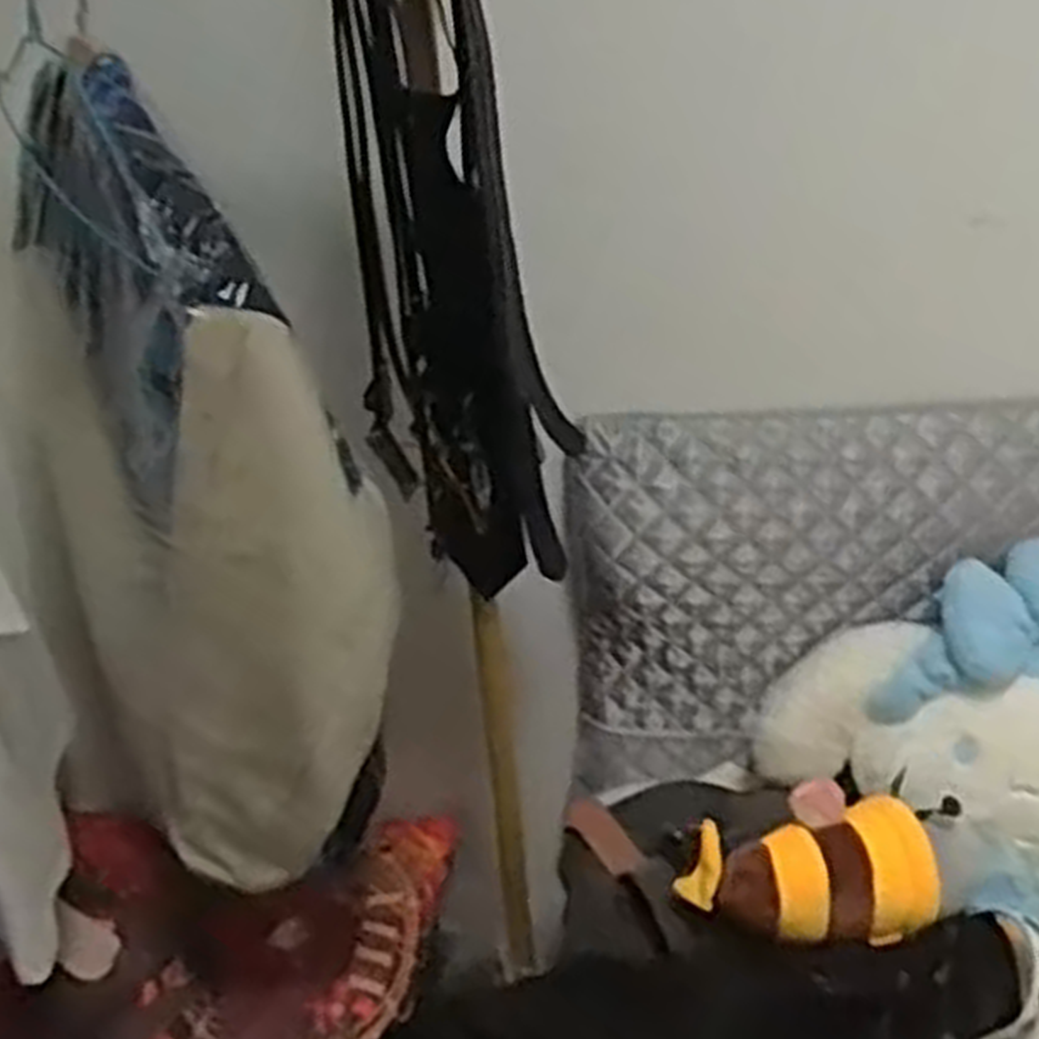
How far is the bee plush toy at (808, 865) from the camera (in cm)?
114.3
